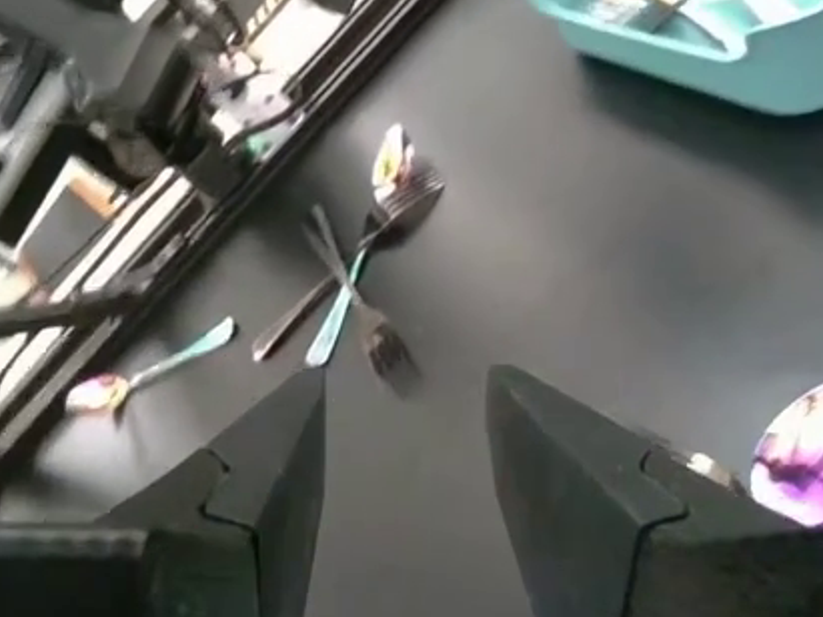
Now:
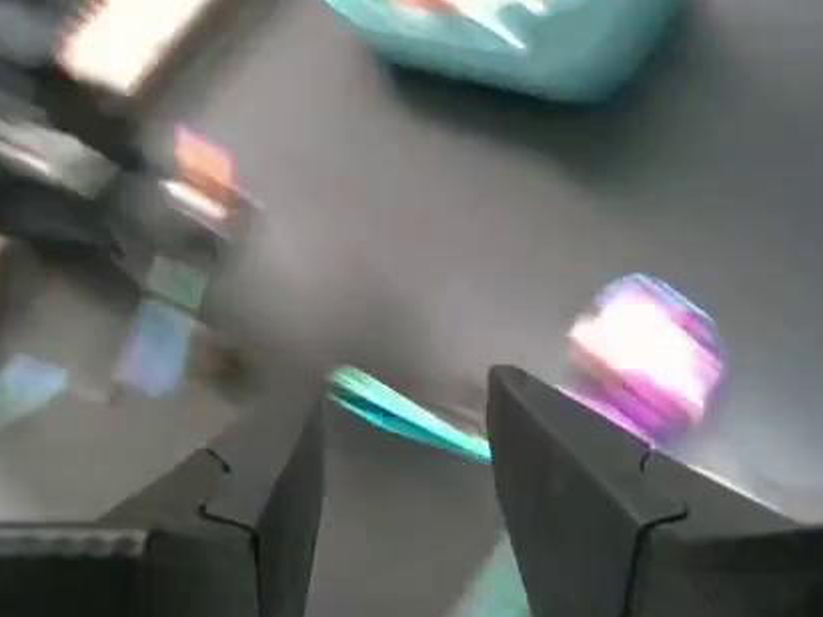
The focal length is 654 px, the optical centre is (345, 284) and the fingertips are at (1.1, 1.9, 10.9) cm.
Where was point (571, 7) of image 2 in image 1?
[804, 16]
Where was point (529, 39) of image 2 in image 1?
[744, 45]
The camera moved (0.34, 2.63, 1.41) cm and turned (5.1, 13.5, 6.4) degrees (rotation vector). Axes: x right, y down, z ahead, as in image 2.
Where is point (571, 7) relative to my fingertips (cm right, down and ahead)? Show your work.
In image 1: (804, 16)
Lens distortion: small
With the camera's turn undone = (804, 16) rotated by (-5.1, -13.5, -6.4) degrees = (570, 74)
Disparity in y = 74 - 7 = 67 px
Pixels from centre = 74 - 284 = -210 px
Depth = (focal length × move down - pixels from centre × move ahead) / disparity = (654 × 2.63 - (-210) × 1.41) / 67 = (1720.02 - (-296.1)) / 67 = 2016.12 / 67 = 30.1 cm
Right of the camera ≈ 10.5 cm
Down from the camera ≈ -12.9 cm
From the fingertips = (right, down, depth) - fingertips = (10.5, -12.9, 30.1) - (1.1, 1.9, 10.9) = (9.4, -14.8, 19.2) cm
Would closing now pinch that exact spot? no
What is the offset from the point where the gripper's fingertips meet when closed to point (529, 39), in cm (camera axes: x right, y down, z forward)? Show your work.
In image 1: (744, 45)
Lens distortion: small
With the camera's turn undone = (744, 45) rotated by (-5.1, -13.5, -6.4) degrees = (527, 100)
Disparity in y = 100 - 39 = 61 px
Pixels from centre = 100 - 284 = -184 px
Depth = (focal length × move down - pixels from centre × move ahead) / disparity = (654 × 2.63 - (-184) × 1.41) / 61 = (1720.02 - (-259.44)) / 61 = 1979.46 / 61 = 32.5 cm
Right of the camera = (x - centre x) × depth / focal length = (529 - 345) × 32.5 / 654 = 9.1 cm
Down from the camera = (y - centre y) × depth / focal length = (39 - 284) × 32.5 / 654 = -12.2 cm
From the fingertips = (right, down, depth) - fingertips = (9.1, -12.2, 32.5) - (1.1, 1.9, 10.9) = (8.0, -14.1, 21.6) cm
Would closing now pinch that exact spot? no
